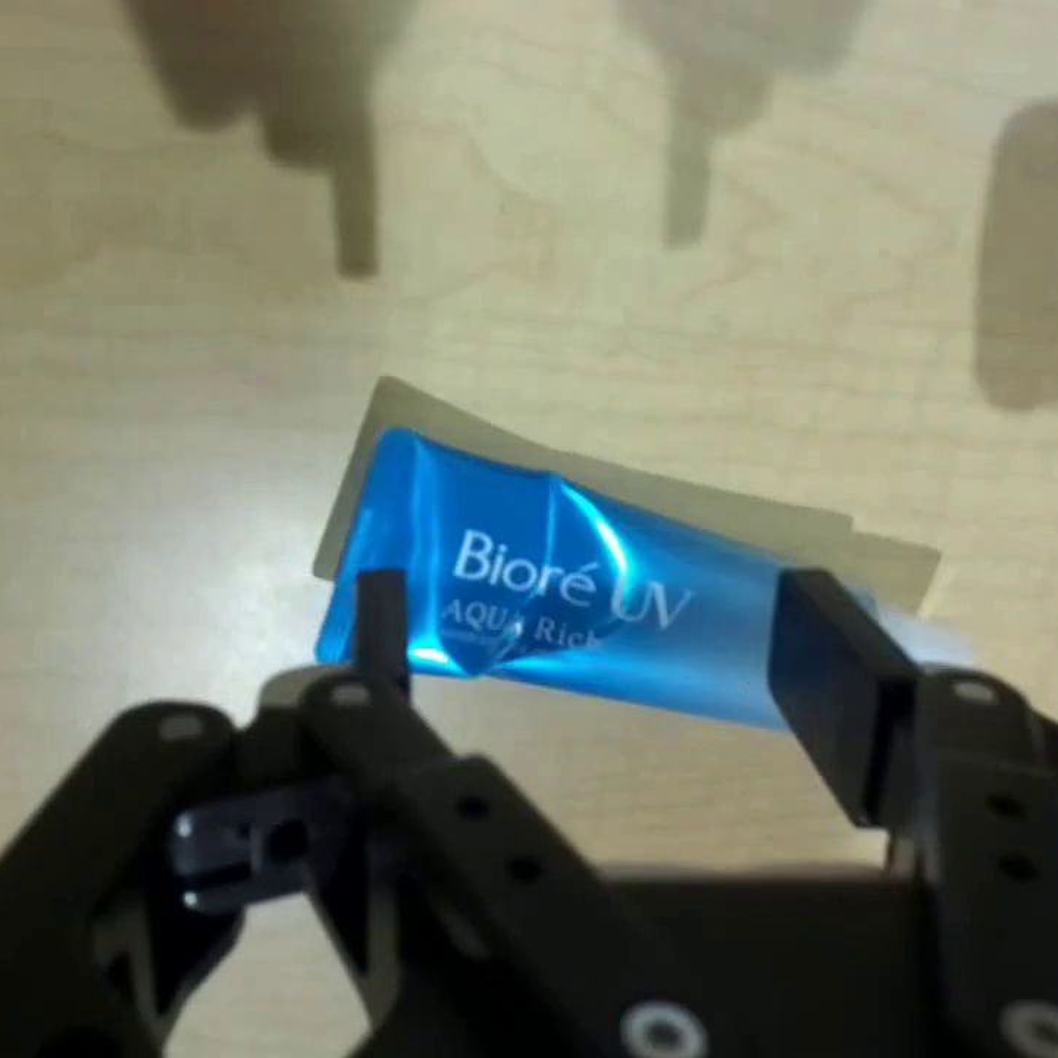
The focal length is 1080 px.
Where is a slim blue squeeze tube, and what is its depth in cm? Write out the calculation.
Position in the image: (582, 597)
Edges: (550, 686), (579, 487)
Span in pixels = sqrt((579 - 550)**2 + (686 - 487)**2) = 201 px
True span ~ 4.5 cm
Distance from the camera = focal length * true span / span in pixels = 1080 * 4.5 / 201 = 24.2 cm
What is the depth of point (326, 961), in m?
0.30
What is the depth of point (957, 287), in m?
0.23
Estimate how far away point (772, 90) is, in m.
0.21
